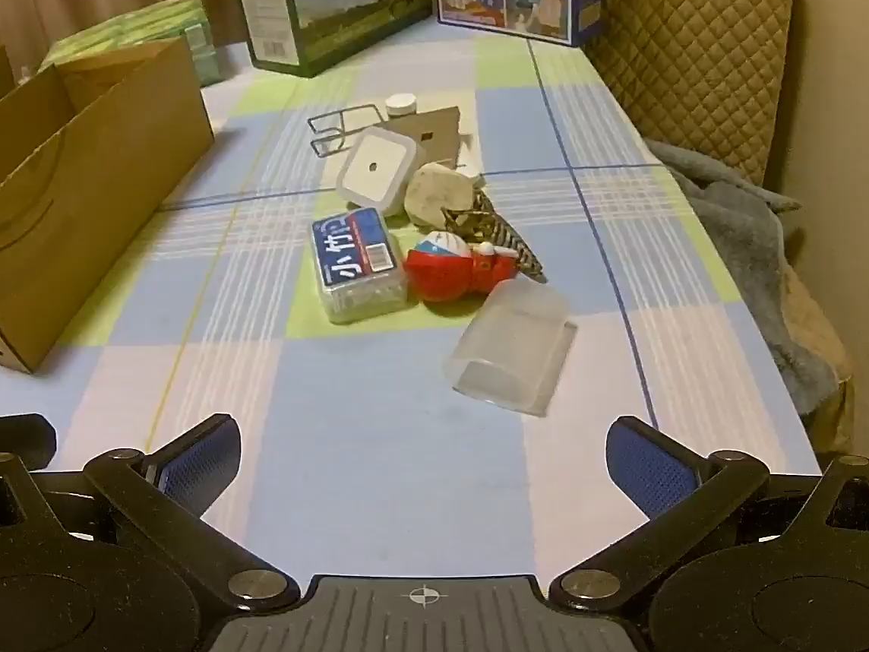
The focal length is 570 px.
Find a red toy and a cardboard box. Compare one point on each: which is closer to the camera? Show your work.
Red toy: at (443, 267), depth ≈ 35.2 cm
Cardboard box: at (0, 236), depth ≈ 31.9 cm
Depths: 31.9 < 35.2
Answer: cardboard box
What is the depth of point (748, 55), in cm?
76.2
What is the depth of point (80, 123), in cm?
38.5
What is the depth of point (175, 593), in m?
0.05
